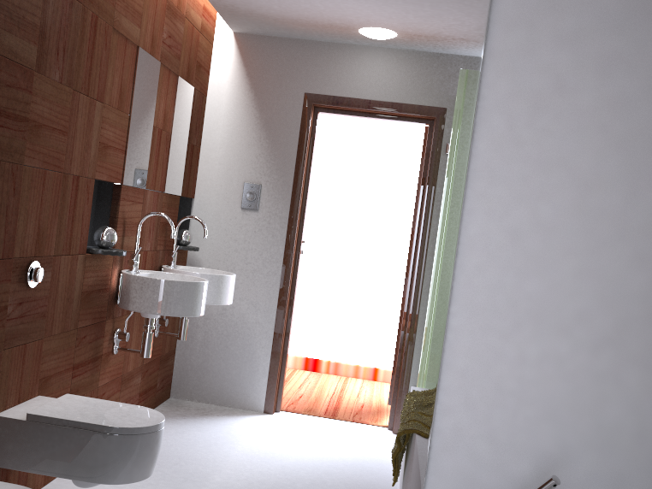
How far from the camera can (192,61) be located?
2174 mm

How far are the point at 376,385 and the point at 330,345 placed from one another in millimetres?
168

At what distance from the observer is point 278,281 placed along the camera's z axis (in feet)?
7.07

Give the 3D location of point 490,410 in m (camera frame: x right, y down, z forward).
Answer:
(0.46, 0.46, 2.12)

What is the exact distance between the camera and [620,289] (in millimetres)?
2090

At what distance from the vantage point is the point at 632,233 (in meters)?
2.09

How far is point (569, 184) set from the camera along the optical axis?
2.10 metres

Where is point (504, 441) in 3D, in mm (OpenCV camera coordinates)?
(497, 550, 2122)

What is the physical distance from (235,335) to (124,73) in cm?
83

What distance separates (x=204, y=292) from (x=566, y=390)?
1049mm

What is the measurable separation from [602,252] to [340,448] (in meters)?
0.91

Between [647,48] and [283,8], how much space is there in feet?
3.27

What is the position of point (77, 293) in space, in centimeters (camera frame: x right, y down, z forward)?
(-73, 14, 221)

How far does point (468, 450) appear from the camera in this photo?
2.13 m

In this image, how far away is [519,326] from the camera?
2.12m

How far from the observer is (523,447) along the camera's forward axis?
2.12 metres

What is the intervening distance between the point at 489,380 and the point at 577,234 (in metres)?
0.47

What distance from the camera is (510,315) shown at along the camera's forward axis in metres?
2.12
